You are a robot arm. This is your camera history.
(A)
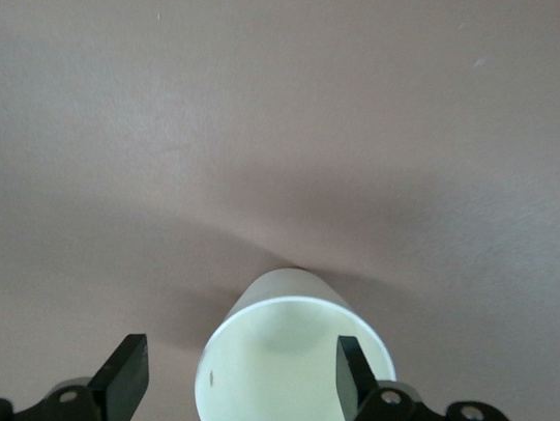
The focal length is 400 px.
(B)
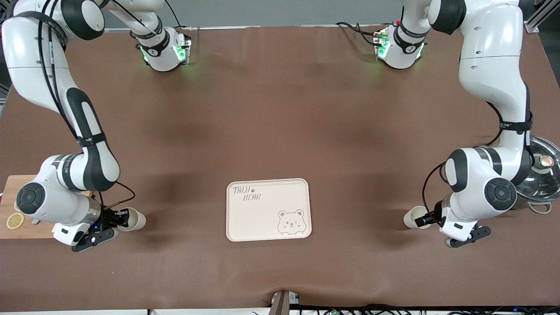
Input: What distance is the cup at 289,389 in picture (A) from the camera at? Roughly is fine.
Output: ~208 mm.
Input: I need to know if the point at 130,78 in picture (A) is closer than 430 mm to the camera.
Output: Yes.
